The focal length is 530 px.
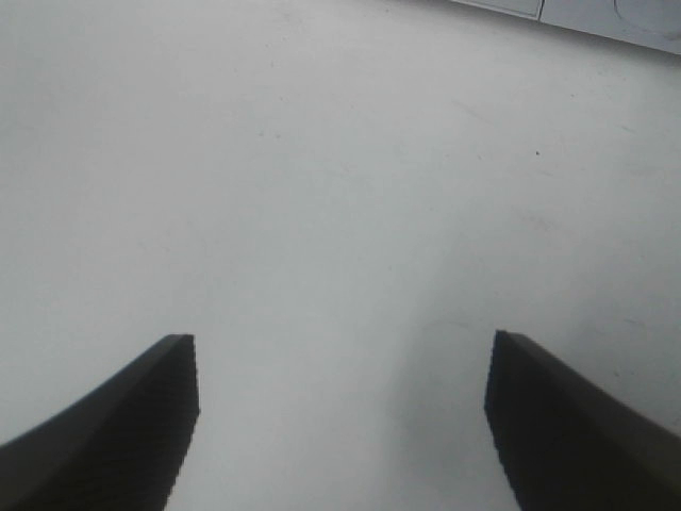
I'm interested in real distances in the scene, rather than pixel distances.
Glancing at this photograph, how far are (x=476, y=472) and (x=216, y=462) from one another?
118mm

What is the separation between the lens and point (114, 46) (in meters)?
0.333

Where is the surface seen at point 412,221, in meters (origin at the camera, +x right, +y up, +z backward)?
(0.035, 0.007, -0.262)

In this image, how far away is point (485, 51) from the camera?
279mm

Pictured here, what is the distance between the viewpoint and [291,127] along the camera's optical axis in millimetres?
291

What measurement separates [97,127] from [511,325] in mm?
257

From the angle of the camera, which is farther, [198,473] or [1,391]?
[1,391]

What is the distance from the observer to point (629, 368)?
0.741ft

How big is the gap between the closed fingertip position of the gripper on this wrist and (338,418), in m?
0.135

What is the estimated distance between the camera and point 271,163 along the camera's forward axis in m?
0.287

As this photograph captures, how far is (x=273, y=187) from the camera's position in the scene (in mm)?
283

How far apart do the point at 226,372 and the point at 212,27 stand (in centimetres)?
20.2

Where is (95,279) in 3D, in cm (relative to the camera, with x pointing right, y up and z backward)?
(-13.3, -2.4, -29.0)

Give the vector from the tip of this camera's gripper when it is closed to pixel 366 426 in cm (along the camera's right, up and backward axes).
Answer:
(1.1, -5.5, -12.1)

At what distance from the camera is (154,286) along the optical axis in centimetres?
28.1

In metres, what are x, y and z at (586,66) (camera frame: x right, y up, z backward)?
(0.121, 0.083, -0.265)

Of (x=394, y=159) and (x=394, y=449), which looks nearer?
(x=394, y=449)

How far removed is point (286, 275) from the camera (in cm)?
26.8

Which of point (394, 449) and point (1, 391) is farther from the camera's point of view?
point (1, 391)

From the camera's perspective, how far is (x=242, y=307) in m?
0.268

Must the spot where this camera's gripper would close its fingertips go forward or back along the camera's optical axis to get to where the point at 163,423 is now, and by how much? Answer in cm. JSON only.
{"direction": "back", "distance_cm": 2.0}

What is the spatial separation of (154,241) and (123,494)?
21.9cm

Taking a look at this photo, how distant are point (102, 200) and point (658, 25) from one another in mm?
287

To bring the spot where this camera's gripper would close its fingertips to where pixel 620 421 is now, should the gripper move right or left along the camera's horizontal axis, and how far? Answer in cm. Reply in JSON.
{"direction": "right", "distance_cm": 4.3}

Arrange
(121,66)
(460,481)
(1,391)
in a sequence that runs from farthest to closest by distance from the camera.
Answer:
(121,66) > (1,391) > (460,481)

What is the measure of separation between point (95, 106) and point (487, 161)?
23.2 centimetres

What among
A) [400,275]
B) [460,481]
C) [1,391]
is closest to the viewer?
[460,481]
